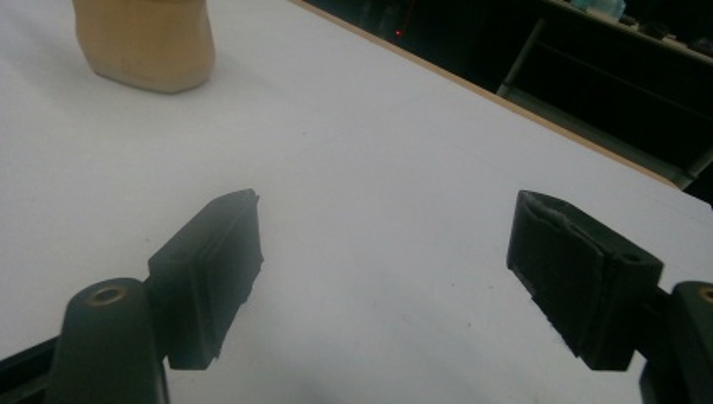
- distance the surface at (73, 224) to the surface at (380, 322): 0.137 m
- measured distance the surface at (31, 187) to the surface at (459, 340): 0.202 m
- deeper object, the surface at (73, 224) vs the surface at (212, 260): The surface at (73, 224)
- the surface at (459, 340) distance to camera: 0.161 m
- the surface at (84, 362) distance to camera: 0.047 m
